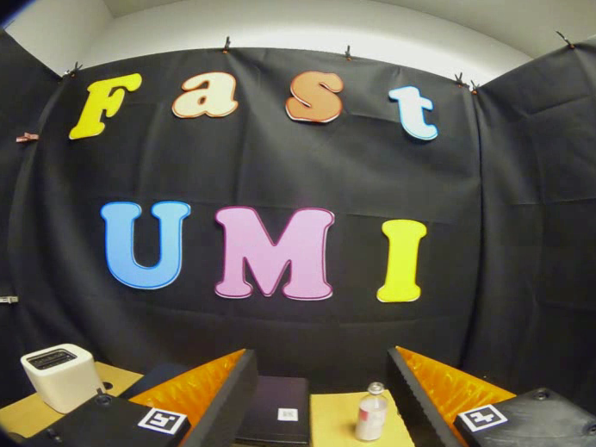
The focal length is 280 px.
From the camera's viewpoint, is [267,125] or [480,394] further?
[267,125]

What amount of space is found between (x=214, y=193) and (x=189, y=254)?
0.23 m

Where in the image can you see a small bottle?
[371, 413]

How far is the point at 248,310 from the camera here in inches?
31.75

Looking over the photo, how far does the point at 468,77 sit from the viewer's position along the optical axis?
1.00m

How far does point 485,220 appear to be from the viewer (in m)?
0.91

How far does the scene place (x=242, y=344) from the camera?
790mm

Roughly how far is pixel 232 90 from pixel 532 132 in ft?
3.63

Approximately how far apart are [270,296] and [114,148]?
0.81 meters

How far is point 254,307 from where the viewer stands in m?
0.81

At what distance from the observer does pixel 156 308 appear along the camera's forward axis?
78.6cm

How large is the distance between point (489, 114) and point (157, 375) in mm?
1497

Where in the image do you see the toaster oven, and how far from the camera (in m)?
[274,432], 0.289 m

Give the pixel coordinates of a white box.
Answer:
[61, 376]

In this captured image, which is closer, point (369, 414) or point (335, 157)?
point (369, 414)

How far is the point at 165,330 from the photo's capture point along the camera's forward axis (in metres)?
0.78

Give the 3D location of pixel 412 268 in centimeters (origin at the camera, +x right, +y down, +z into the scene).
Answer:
(37.3, 16.7, 86.3)

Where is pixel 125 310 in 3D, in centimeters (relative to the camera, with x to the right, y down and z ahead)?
(-58.5, 32.0, 77.4)

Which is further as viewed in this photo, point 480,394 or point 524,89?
point 524,89

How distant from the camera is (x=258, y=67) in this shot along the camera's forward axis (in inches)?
35.25
